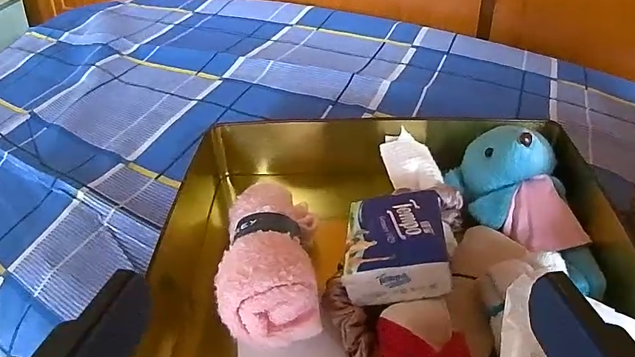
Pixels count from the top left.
1. Cropping away the half of the image with the part of the gold metal tray seen at <195, 252>, which half would be kept, right or left?
A. left B. right
B
2. Would the blue plush toy be on the right or left hand side of a person facing the camera head-on?
A. right B. left
B
3. Is less or more of the blue plush toy found on the photo's left half than on its right half?
A. less B. more
A
